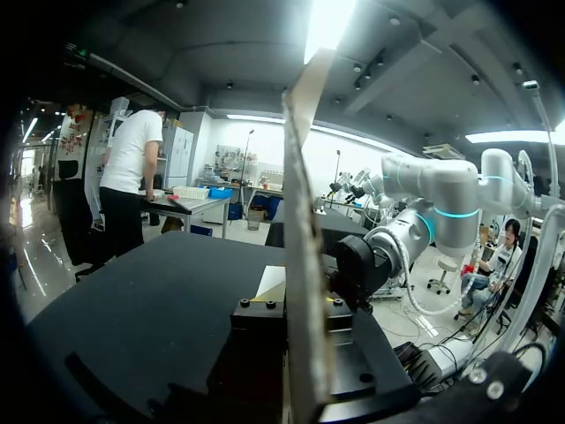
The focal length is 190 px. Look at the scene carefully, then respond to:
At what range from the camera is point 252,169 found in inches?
178.21

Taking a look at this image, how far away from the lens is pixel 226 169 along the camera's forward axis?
446.4 centimetres

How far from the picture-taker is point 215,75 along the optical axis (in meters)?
2.91

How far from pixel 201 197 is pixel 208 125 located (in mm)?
3464

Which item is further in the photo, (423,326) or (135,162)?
(423,326)

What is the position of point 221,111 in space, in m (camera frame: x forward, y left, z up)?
(3.815, 1.719, 2.631)

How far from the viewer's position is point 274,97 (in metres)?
3.71

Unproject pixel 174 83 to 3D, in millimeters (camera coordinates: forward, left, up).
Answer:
(2388, 2302, 2667)

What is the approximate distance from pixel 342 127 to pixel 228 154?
2932 millimetres

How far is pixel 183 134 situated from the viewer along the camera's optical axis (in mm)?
3134

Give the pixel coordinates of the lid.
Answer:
[300,266]

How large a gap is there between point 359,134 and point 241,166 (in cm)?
312.4

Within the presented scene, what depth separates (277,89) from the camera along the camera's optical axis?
11.807 ft

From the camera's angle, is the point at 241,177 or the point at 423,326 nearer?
the point at 423,326

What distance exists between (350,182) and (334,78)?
2399 millimetres

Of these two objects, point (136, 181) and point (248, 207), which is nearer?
point (136, 181)

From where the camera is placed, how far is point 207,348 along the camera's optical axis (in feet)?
0.72

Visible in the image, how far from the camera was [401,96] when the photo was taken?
2661 millimetres
